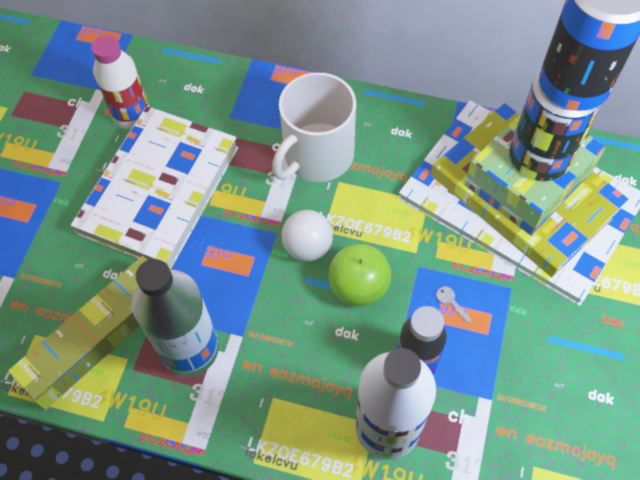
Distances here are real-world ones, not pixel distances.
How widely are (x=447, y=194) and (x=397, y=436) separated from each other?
320 millimetres

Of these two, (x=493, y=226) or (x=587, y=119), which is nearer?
(x=587, y=119)

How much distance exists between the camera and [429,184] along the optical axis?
91.2 centimetres

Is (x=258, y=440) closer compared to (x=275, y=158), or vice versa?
(x=258, y=440)

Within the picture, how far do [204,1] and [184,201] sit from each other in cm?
59.7

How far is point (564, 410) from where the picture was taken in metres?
0.804

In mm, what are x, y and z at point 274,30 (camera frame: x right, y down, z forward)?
(-80, -370, 1382)

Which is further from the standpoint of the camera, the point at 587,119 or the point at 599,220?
the point at 599,220

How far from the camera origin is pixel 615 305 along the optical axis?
0.855m

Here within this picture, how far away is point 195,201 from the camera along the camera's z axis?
89.8 centimetres

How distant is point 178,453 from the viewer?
2.596 feet

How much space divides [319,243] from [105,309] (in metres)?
0.236

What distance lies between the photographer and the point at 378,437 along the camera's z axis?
0.713 meters

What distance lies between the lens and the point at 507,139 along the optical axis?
0.847 metres

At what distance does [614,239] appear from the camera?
87.5cm

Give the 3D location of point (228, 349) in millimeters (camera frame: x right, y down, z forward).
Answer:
(-98, 117, 840)

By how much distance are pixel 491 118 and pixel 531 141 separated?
159 mm
